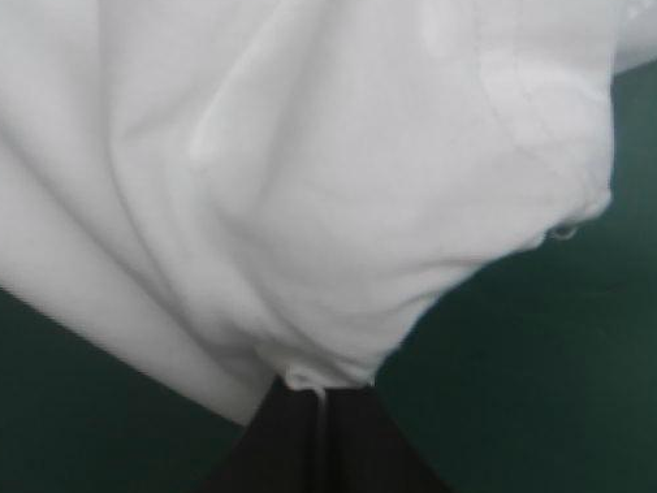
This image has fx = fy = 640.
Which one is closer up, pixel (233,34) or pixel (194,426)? pixel (233,34)
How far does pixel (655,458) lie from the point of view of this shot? 5.7 inches
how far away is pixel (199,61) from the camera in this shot 4.8 inches
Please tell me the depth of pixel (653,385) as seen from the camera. 5.5 inches
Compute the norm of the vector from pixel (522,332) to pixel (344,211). 2.1 inches
